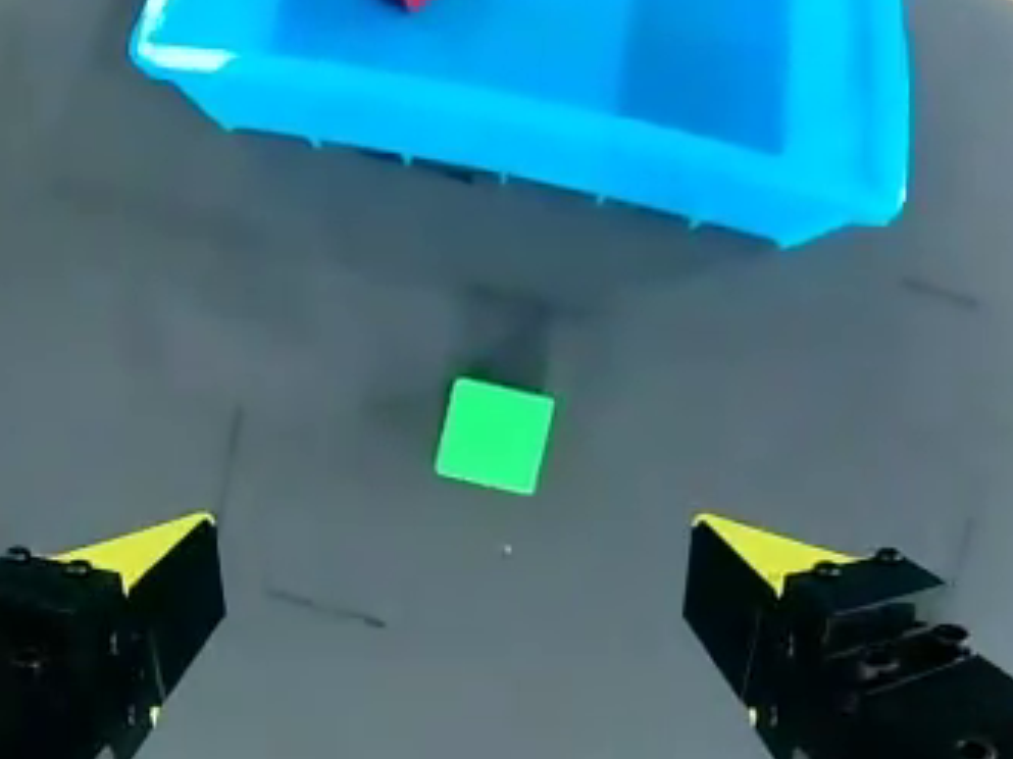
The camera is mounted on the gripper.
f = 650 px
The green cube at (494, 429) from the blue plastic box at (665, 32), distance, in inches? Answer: Around 6.4in
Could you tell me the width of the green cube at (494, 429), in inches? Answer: Around 1.2in
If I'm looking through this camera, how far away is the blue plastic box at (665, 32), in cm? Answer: Around 22.8cm
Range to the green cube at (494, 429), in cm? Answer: Around 18.7cm
